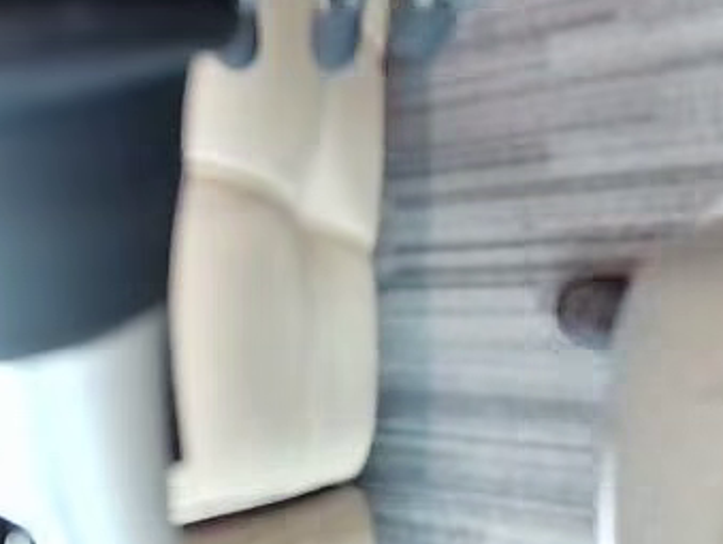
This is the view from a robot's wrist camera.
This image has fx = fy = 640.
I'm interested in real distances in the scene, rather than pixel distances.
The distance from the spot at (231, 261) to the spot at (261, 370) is 0.073 metres.
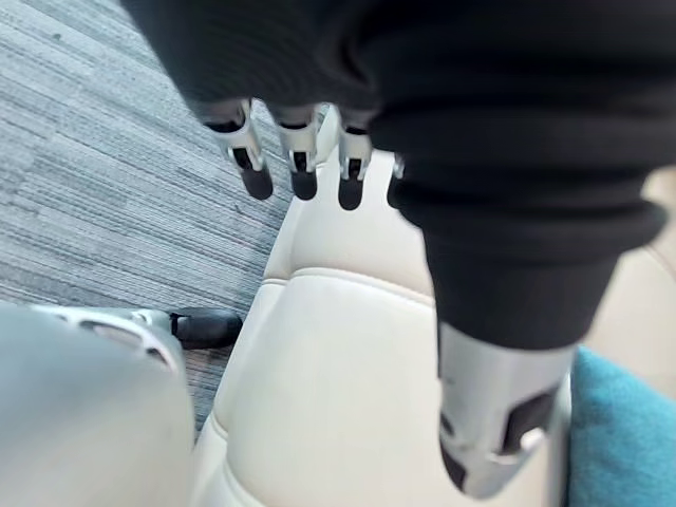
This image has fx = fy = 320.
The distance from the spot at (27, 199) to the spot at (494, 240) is 0.646 metres.
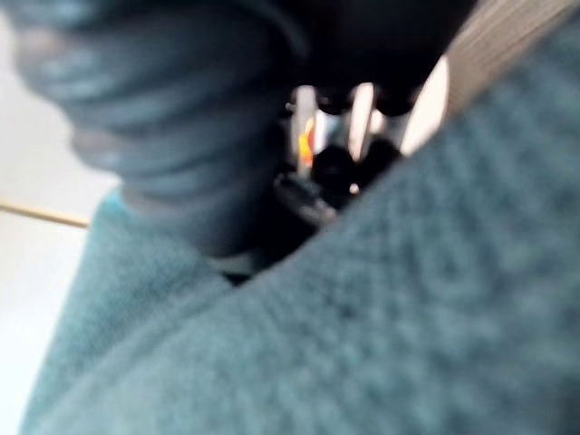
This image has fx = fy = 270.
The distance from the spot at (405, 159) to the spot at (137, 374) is 0.087 metres.
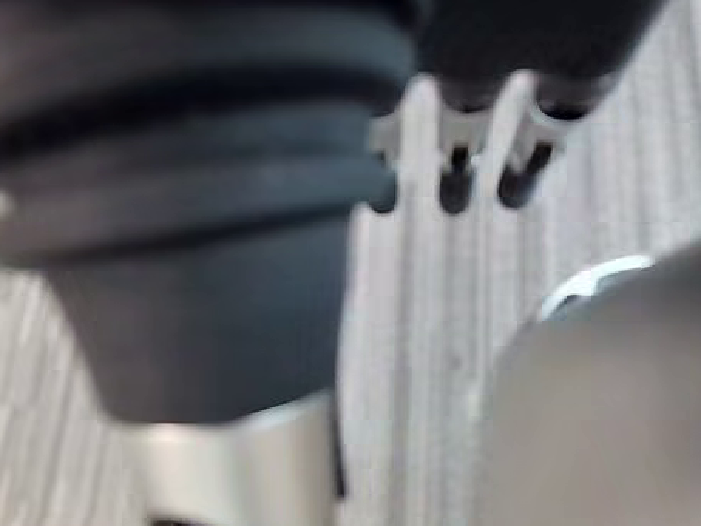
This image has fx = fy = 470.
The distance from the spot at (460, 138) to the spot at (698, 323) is 0.083 metres.
